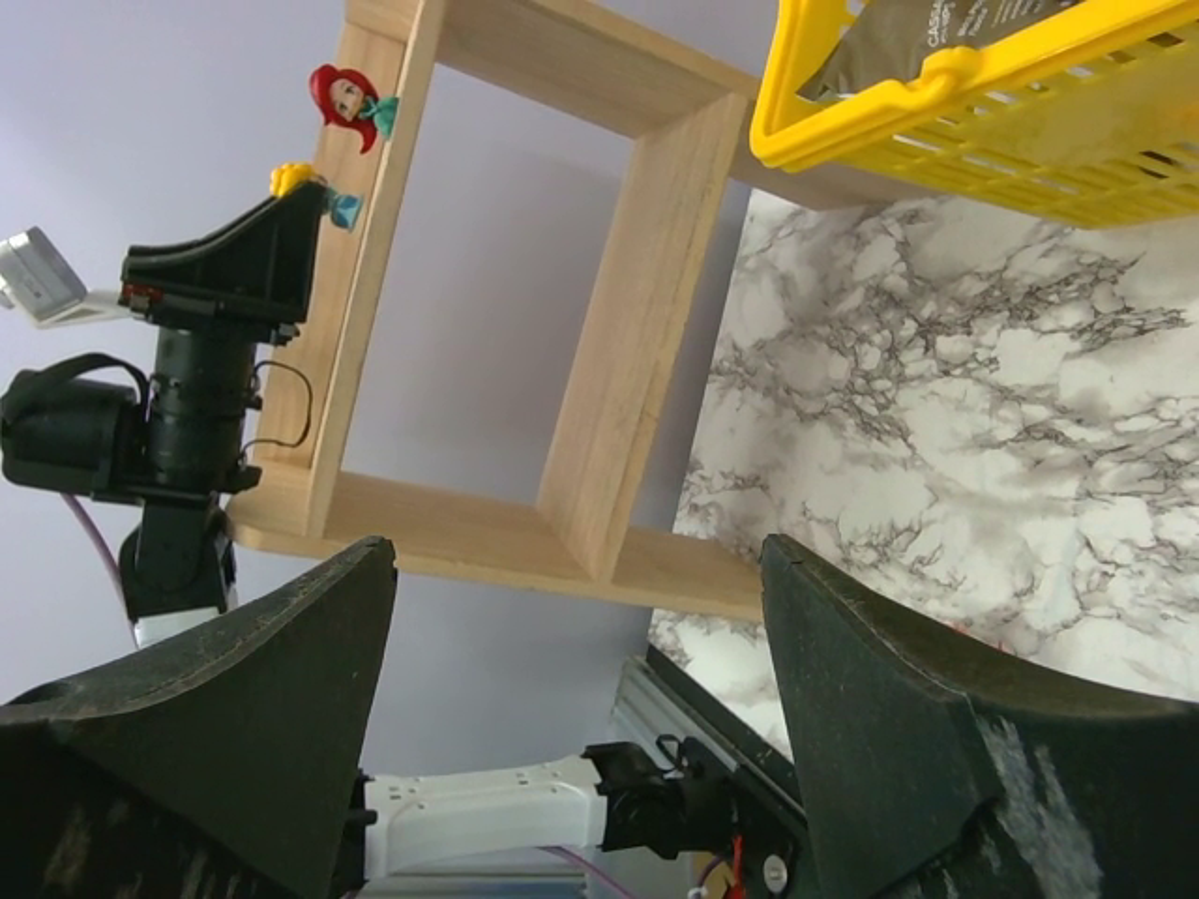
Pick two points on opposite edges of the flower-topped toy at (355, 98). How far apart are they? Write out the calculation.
Physical size ≈ 3.4 cm
Edges: (335, 124), (369, 81)
Size in pixels = sqrt((369 - 335)^2 + (124 - 81)^2) = 55 px
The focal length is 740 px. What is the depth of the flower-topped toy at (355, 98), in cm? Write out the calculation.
Depth = focal length * physical size / size in pixels = 740 * 3.4 / 55 = 45.7 cm
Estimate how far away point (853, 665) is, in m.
0.092
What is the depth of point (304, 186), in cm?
45.2
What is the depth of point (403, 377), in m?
0.825
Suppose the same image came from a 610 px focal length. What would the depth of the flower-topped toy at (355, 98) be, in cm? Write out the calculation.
Depth = focal length * physical size / size in pixels = 610 * 3.4 / 55 = 37.7 cm
